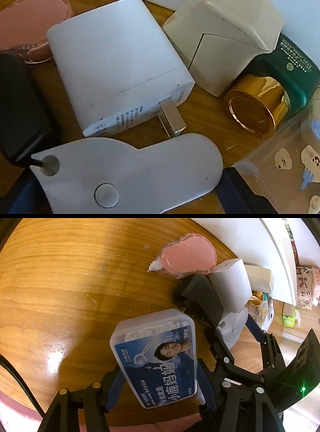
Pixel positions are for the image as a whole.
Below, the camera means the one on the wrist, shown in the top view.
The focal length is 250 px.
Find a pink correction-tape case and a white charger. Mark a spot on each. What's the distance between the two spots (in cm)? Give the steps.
Pink correction-tape case: pixel (23, 24), depth: about 13.0 cm
White charger: pixel (116, 64), depth: about 10.4 cm
Gap across the image: about 6.3 cm
Depth gap = 13.0 - 10.4 = 2.6 cm
Distance = sqrt(gap across the image^2 + depth gap^2) = sqrt(6.3^2 + 2.6^2) = 6.8 cm
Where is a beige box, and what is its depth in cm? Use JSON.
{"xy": [229, 32], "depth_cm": 8.9}
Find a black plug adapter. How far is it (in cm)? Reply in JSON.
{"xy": [7, 101], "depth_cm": 10.4}
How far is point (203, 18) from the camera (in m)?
0.095
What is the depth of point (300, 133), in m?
0.096
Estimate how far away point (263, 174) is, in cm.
9.1
